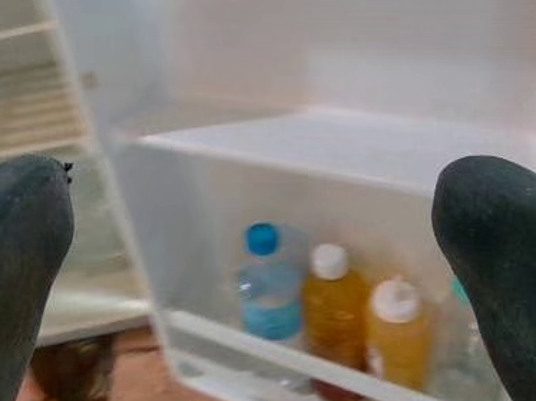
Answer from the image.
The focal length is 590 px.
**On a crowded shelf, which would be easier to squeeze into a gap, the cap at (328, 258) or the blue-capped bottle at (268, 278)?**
The cap

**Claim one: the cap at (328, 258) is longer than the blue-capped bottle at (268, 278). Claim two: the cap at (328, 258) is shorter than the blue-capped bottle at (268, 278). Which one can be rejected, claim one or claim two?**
Claim one

